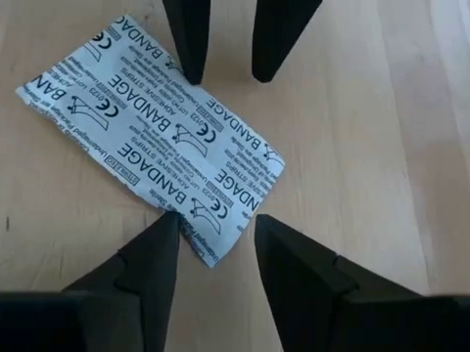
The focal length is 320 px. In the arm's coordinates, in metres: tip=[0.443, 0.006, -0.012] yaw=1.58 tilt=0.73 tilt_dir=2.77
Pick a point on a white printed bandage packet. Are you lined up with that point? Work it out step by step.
White printed bandage packet: pixel (178, 148)
Going straight down, the gripper lands at: (214, 230)
Gap right in the image ≈ -0.015 m
Gap up in the image ≈ 0.029 m
Image right, in the arm's axes = (cos(yaw), sin(yaw)) = (cos(1.58), sin(1.58)) = (-0.009, 1.000)
Image up, in the arm's axes = (-sin(yaw), cos(yaw)) = (-1.000, -0.009)
Move = gap right * image right + gap up * image up = -0.015 * (-0.009, 1.000) + 0.029 * (-1.000, -0.009) = (-0.029, -0.015) m
Goal = tip + move = (0.443, 0.006) + (-0.029, -0.015) = (0.414, -0.009) m
Length of the move = sqrt((-0.029)^2 + (-0.015)^2) = 0.033 m
Lined up (within 0.02 m)? 0.033 >= 0.02, so no
